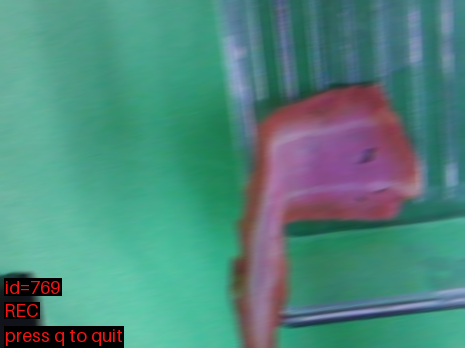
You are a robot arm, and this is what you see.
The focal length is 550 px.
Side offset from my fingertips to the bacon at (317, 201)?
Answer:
The lateral shift required before the jaws line up with the bacon at (317, 201) is 0.022 m to the right.
